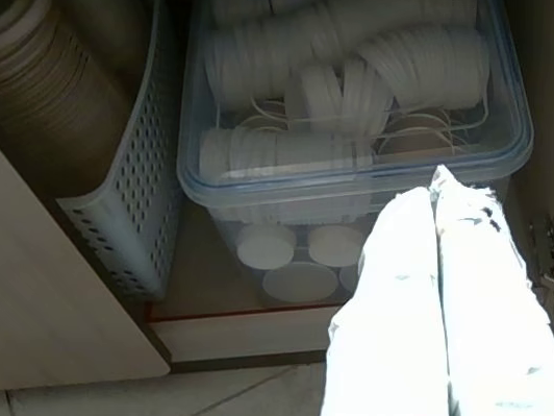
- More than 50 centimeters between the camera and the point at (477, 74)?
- yes
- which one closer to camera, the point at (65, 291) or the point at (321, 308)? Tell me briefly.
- The closer one is the point at (65, 291).
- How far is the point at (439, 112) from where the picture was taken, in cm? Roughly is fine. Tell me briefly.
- Somewhere near 64 centimeters.
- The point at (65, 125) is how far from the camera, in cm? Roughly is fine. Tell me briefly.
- I'd say 62 centimeters.
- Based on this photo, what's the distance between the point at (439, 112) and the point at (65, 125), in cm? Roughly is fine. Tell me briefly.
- I'd say 34 centimeters.
